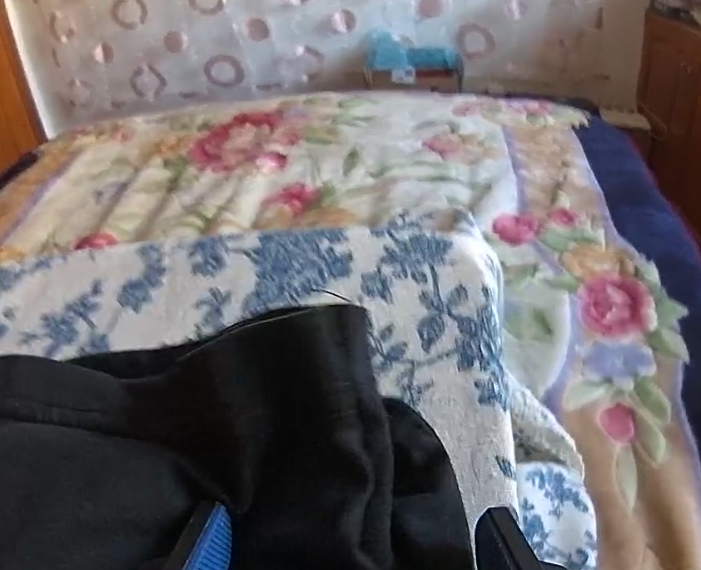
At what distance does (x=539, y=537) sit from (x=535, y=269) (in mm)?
407

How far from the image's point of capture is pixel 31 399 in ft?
0.45

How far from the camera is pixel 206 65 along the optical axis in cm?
186.6

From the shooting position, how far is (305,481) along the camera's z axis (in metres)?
0.12

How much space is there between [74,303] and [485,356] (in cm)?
19.6

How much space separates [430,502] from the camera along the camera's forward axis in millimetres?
116

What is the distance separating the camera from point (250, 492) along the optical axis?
117 mm

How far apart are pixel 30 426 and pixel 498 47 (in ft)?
6.36

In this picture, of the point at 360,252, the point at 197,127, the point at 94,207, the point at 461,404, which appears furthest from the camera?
the point at 197,127

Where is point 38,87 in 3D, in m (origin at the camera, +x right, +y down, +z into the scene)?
(-1.384, -0.967, 1.906)

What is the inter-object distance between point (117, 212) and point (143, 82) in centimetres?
131.5

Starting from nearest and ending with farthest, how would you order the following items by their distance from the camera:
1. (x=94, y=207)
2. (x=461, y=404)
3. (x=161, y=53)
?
(x=461, y=404) → (x=94, y=207) → (x=161, y=53)

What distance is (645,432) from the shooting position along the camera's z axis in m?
0.44

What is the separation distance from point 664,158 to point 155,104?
1982 mm

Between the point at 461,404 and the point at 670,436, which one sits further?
the point at 670,436

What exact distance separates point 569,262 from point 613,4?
149.4 cm

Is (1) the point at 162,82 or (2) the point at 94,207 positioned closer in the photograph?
(2) the point at 94,207

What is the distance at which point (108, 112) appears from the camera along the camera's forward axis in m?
2.00

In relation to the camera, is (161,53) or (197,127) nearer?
(197,127)

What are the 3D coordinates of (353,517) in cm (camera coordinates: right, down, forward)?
(0.1, 5.2, 10.8)

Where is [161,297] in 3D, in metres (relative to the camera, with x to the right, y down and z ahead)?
(-0.087, 0.004, 0.227)

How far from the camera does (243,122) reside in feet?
3.79

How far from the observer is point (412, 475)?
0.400ft
